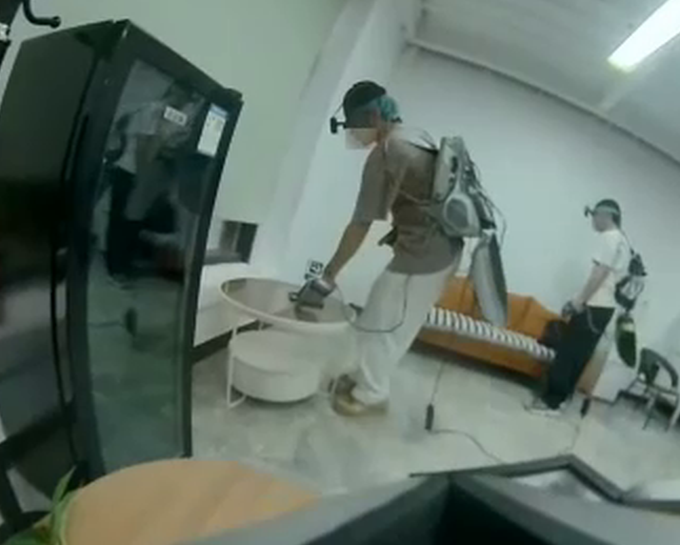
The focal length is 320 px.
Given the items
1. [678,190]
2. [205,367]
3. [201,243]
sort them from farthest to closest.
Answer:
[678,190], [205,367], [201,243]

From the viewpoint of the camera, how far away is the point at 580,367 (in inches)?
69.50

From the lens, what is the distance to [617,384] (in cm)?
212.1

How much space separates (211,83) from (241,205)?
1253 mm

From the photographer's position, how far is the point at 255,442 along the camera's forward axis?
1.087m

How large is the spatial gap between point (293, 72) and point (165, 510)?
2.126 metres

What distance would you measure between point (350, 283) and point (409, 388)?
1420mm

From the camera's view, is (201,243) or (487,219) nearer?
(201,243)

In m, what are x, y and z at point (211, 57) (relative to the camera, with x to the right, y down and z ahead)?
(-0.581, -0.906, 1.283)

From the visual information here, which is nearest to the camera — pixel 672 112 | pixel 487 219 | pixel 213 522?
pixel 213 522

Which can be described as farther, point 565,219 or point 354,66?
point 565,219

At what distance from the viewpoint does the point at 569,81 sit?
228.1cm

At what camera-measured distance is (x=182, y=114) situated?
24.63 inches

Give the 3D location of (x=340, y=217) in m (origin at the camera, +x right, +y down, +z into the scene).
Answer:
(-0.007, -0.474, 2.818)

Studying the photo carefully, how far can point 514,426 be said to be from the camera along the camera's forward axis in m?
1.525

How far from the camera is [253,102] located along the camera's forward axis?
1655 mm

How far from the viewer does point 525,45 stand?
224.0 cm

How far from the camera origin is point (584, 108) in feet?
7.418

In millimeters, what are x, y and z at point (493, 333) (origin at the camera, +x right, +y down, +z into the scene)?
(1177, 462, 2223)

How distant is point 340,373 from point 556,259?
87.80 inches

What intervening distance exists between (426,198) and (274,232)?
3.948ft

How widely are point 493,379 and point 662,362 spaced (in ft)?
5.845

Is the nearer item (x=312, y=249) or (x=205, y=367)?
(x=205, y=367)
